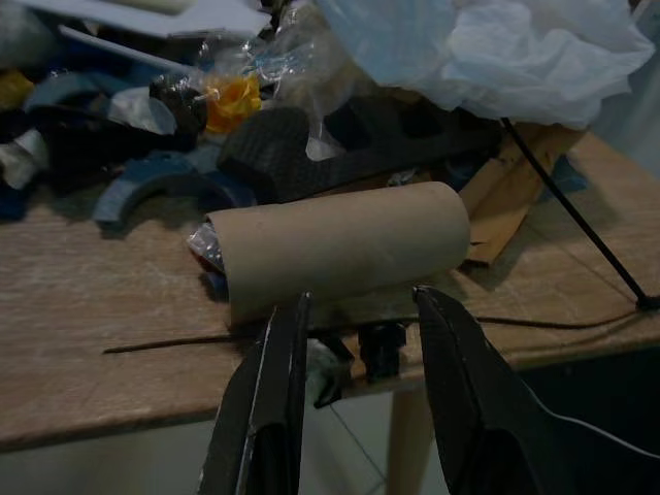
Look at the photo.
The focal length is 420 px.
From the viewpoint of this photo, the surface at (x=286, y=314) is 96 millimeters away.
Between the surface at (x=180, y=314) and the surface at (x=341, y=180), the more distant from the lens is the surface at (x=341, y=180).
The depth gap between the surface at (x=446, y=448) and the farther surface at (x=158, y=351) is 119 millimeters.
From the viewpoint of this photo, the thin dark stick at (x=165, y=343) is 203 millimeters away.
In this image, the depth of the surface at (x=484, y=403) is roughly 68 millimeters.
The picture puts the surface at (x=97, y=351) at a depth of 196 millimeters.
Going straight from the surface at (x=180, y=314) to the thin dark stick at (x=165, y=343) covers 18 millimeters.
